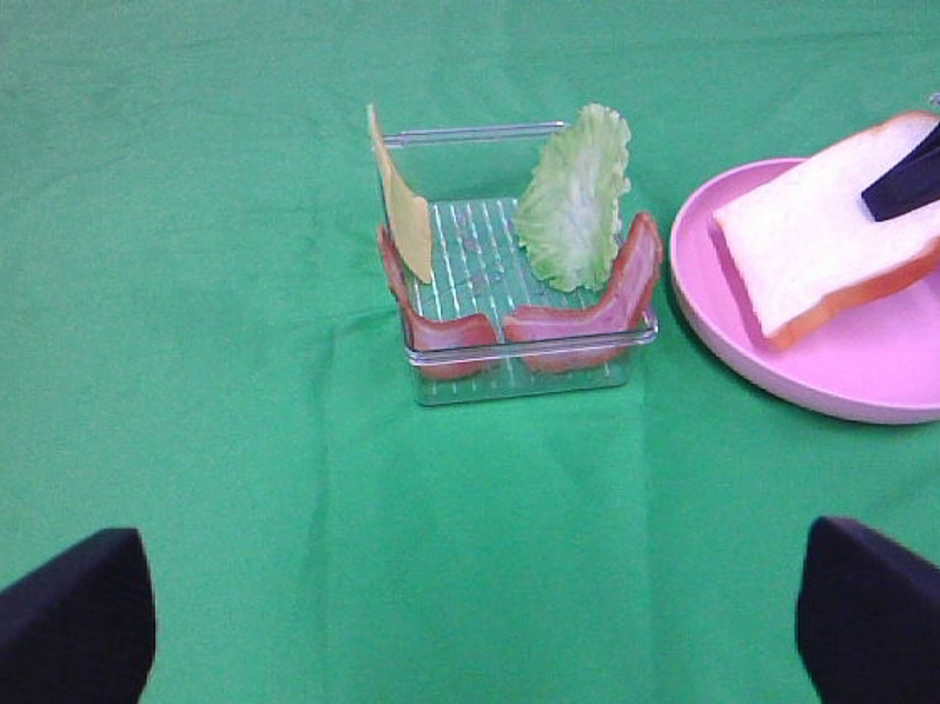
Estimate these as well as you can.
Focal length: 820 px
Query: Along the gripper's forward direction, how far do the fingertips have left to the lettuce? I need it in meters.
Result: 0.391
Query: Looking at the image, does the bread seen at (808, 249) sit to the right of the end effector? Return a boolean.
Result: True
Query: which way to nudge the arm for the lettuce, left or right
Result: right
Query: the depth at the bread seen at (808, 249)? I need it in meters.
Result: 0.467
